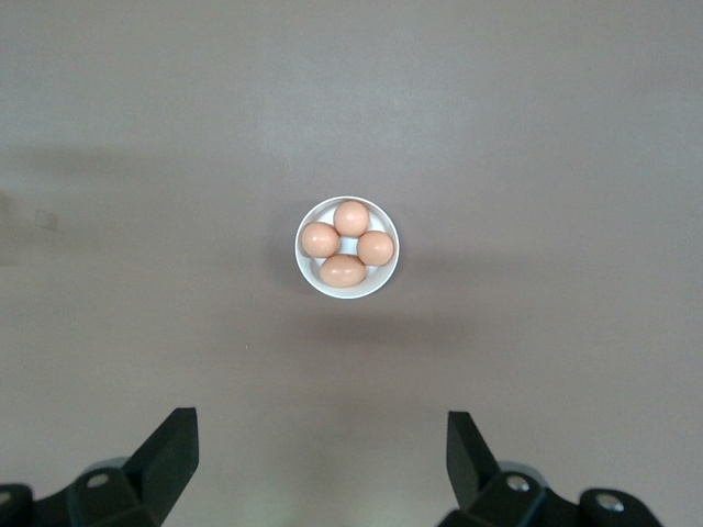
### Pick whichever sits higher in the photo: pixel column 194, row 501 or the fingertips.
the fingertips

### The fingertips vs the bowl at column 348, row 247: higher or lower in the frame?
lower

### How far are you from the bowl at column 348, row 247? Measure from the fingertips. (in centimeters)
37

